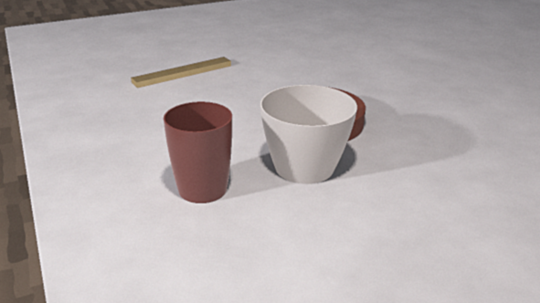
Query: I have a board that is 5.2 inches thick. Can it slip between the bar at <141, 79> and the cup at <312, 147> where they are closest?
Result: yep
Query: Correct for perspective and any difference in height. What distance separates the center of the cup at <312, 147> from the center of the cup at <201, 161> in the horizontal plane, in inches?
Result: 4.3
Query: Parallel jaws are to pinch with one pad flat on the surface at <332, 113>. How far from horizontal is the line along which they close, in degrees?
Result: 11
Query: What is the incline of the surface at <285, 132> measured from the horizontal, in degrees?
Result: 83
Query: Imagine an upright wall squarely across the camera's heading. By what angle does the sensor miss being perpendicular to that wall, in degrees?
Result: 60
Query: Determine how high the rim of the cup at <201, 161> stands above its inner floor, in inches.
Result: 2.9
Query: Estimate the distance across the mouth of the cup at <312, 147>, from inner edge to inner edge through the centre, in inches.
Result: 3.5
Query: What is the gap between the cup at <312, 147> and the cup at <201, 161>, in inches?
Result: 1.3
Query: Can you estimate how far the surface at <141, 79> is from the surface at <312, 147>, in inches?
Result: 13.1
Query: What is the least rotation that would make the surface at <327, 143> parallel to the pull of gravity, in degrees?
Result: 10
